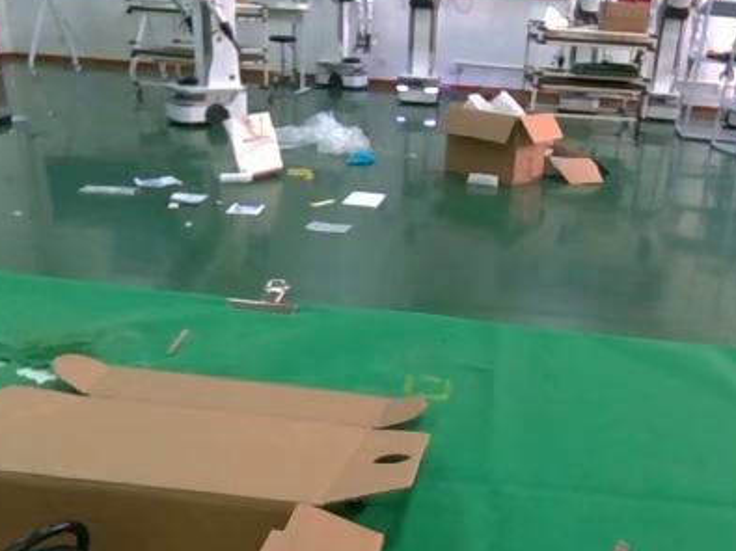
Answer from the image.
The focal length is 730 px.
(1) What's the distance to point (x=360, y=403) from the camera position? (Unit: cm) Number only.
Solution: 59.4
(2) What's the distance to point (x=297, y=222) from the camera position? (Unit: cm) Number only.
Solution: 342.5
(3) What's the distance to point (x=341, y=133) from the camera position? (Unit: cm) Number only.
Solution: 471.9
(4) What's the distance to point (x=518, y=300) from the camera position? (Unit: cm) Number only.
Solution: 267.8
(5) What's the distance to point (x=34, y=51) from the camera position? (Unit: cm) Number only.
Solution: 637.7
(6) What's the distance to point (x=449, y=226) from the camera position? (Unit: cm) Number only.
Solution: 340.1
